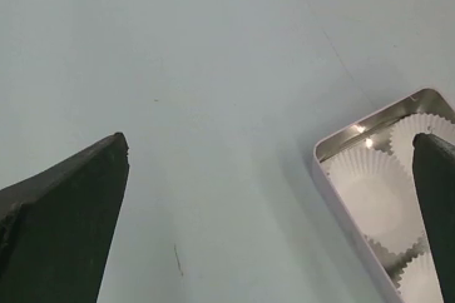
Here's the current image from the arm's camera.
Nudging the metal tin @ (371, 130) so it sits further from the image's vertical centre line means moving it which way, left or right? right
Would turning the camera to the right make the metal tin @ (371, 130) drift toward the edge of the frame? no
